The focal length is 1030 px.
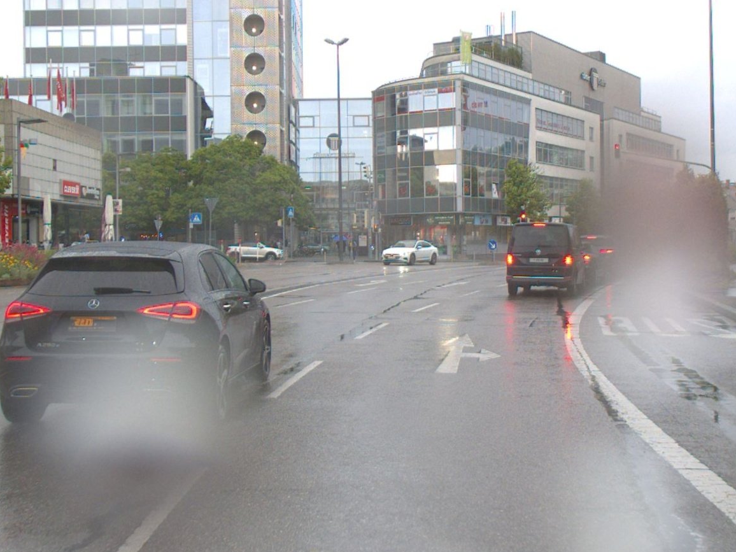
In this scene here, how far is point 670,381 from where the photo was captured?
10.7m

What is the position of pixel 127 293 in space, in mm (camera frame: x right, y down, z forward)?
(-1751, 116, 7490)

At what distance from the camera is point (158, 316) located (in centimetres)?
745

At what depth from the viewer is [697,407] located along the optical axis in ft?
29.5

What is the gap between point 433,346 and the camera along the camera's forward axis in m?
13.8

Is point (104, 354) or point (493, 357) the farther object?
point (493, 357)

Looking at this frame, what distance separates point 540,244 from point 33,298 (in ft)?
70.5

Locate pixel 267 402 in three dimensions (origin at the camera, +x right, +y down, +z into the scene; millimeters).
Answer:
(-889, 1059, 9102)

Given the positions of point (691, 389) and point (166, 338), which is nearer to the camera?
point (166, 338)

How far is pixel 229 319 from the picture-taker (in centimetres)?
761

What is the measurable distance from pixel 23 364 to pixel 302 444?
6.75ft

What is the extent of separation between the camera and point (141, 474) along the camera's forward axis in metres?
7.30

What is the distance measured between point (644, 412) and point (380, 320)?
9.41 metres

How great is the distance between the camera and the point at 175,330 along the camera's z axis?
745 cm

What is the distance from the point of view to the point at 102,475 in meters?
7.27

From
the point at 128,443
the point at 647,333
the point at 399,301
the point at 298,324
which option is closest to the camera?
the point at 128,443

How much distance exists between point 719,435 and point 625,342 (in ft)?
22.5

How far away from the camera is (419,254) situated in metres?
60.6

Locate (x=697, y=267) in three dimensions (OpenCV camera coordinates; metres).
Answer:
(10.18, -0.24, 31.72)

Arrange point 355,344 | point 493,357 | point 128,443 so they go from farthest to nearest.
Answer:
point 355,344
point 493,357
point 128,443

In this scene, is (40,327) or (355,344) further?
(355,344)

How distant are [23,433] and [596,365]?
22.0 feet

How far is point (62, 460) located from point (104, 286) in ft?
3.94
